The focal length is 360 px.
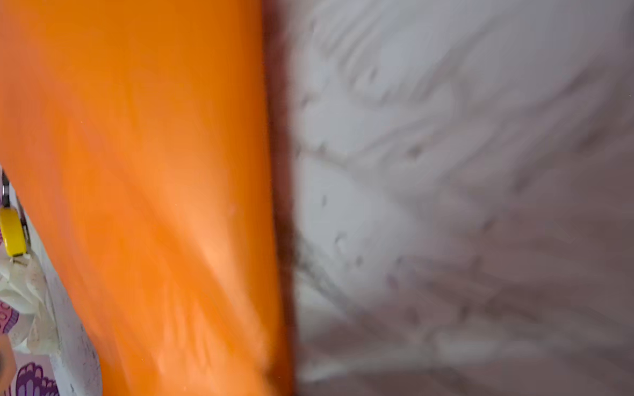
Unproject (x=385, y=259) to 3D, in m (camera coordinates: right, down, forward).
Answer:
(0.012, 0.011, 0.070)

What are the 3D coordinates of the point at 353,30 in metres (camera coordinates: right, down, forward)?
(0.006, -0.026, 0.065)

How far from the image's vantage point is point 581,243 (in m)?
0.050

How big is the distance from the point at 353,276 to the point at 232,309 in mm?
38

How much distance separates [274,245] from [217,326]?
3.5cm

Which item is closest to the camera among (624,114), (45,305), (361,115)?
(624,114)

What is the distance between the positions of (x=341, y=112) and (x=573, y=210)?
3.8cm

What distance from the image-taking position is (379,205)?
2.69 inches

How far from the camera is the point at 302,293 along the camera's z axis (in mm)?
86

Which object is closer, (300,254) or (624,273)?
(624,273)

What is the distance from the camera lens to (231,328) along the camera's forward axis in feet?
0.321

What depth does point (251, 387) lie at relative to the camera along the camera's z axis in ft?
0.324

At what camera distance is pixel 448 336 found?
0.064 m

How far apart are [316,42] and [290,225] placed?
36 mm

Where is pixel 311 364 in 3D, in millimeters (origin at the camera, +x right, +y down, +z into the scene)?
(-2, 39, 88)

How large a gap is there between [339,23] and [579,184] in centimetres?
4.3

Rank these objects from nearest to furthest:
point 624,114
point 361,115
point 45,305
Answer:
point 624,114 → point 361,115 → point 45,305

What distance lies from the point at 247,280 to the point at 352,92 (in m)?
0.049

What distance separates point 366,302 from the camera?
0.243 feet

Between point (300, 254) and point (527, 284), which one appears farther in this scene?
point (300, 254)

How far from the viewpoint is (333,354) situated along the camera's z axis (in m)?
0.083

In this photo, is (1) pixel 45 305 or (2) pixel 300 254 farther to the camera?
(1) pixel 45 305

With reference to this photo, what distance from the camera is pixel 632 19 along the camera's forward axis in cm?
4.5
